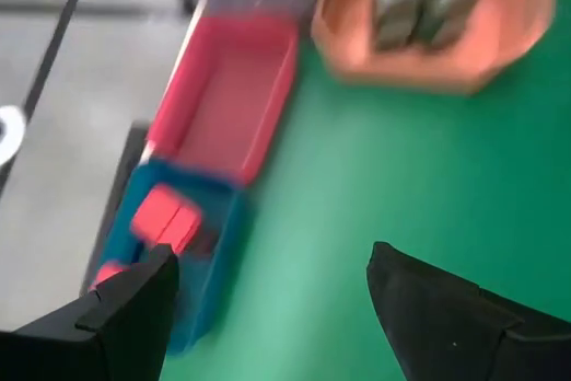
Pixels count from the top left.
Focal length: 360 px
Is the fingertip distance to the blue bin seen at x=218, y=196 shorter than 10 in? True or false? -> False.
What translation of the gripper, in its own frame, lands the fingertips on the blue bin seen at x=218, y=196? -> 1.5 in left, 3.5 in down and 12.5 in forward.
